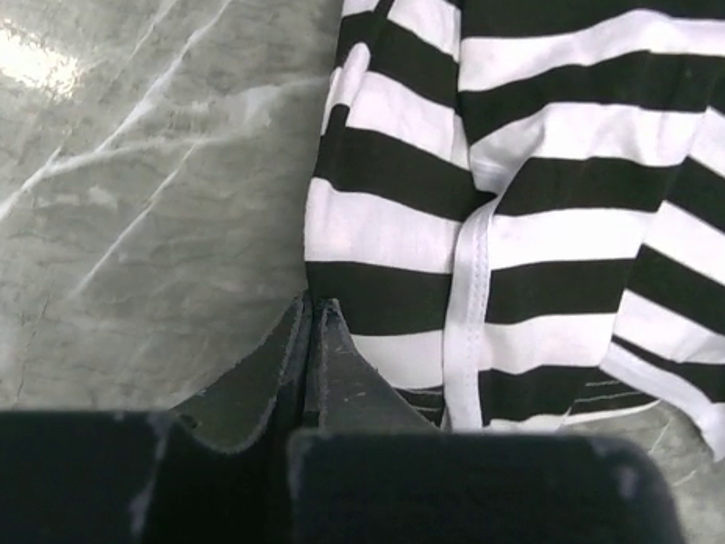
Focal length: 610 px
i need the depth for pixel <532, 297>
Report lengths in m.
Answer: About 0.214 metres.
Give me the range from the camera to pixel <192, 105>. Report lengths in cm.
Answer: About 18.5 centimetres.
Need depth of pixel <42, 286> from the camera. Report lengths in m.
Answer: About 0.173 metres.
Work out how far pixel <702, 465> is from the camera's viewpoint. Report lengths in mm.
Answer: About 334 millimetres.
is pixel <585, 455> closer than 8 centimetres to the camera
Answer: Yep.
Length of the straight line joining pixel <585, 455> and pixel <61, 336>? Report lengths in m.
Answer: About 0.176 metres.
